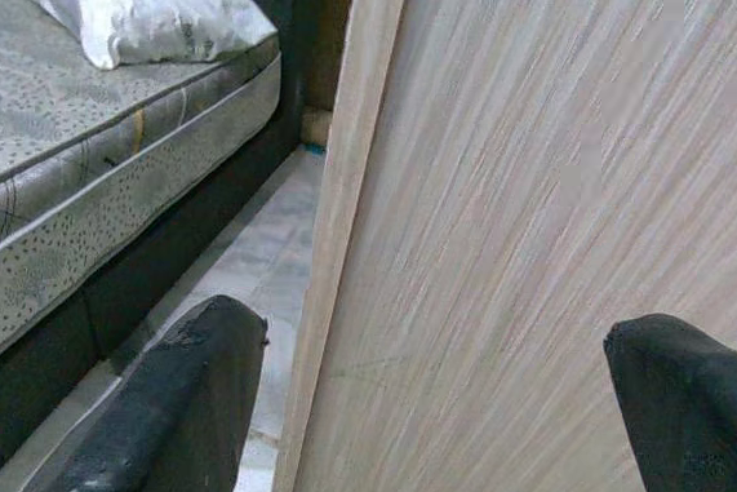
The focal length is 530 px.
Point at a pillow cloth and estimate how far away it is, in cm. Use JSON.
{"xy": [118, 31], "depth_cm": 93.8}
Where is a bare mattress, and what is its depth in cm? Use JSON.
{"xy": [92, 149], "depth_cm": 76.5}
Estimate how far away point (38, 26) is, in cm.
102.1
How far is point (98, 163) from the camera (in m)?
0.778
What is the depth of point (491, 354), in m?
0.216
